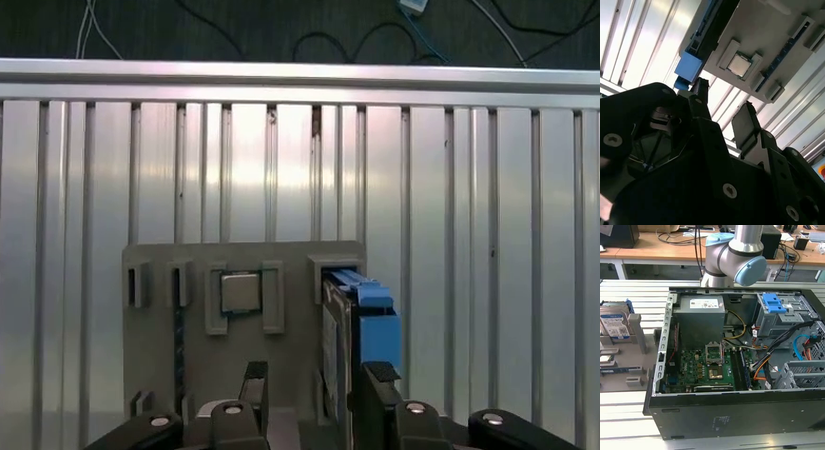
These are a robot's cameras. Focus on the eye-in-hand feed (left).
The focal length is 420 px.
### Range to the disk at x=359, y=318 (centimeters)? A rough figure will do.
21 cm

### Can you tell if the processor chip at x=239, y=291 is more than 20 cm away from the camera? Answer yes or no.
Yes

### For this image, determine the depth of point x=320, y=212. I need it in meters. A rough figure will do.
0.37 m

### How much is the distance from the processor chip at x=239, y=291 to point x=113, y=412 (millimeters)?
154 mm

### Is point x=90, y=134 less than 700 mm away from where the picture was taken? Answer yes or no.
Yes

